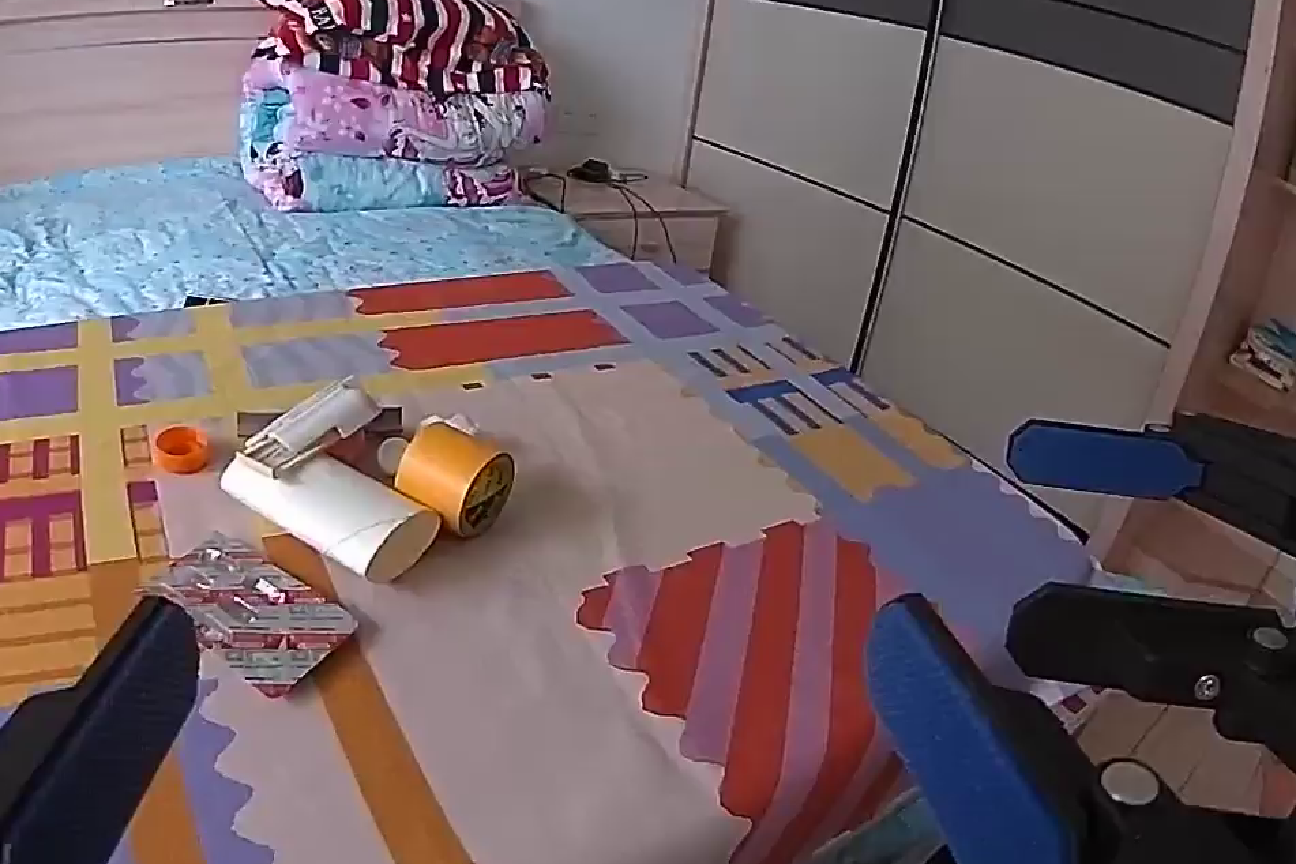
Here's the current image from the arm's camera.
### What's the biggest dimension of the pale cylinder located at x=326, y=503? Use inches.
About 3.8 in.

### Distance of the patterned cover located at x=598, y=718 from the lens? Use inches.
Depth: 12.7 in.

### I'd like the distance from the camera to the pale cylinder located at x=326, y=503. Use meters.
Depth: 0.377 m.

